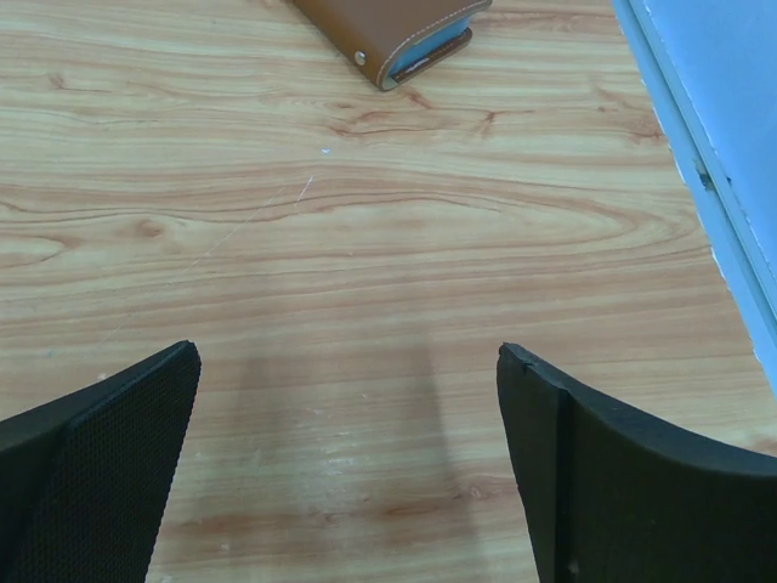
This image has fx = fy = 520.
fingertips to the card holder at 392,30, forward component along the approach axis only? -> 16.5 centimetres
How far do I shift left or right to line up with the card holder at 392,30? -> 1.7 centimetres right
